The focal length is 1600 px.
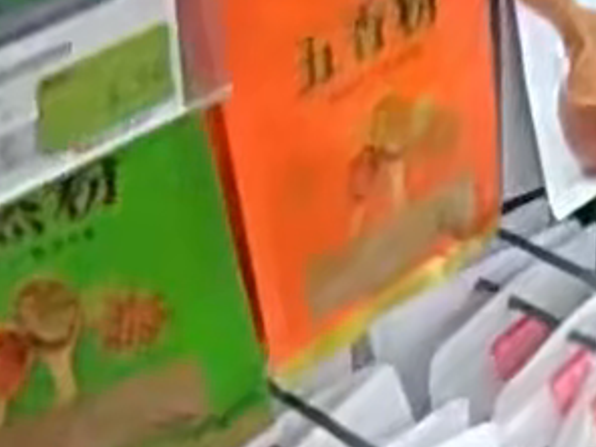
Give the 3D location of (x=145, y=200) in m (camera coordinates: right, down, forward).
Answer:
(-0.044, -0.007, 0.462)

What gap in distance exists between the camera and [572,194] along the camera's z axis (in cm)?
63.1

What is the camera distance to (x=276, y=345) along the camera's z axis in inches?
21.16

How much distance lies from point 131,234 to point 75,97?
0.09 meters

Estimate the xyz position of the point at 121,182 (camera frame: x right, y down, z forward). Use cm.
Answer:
(-5.0, -1.2, 45.8)

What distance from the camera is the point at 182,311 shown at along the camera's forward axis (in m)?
0.48

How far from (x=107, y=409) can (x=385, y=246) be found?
0.12 meters

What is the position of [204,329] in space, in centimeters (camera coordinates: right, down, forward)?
(-2.8, 3.2, 48.9)

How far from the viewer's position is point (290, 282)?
0.53 meters

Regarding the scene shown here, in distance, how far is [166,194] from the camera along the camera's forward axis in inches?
18.24

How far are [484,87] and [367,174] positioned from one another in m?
0.06

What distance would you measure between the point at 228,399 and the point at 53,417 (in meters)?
0.06

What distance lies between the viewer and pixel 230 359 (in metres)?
0.50

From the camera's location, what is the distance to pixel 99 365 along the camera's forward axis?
48.2cm

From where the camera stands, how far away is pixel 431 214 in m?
0.57

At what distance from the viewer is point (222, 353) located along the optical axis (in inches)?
19.54

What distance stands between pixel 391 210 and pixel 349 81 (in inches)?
2.08

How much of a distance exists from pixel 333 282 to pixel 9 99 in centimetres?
19.7
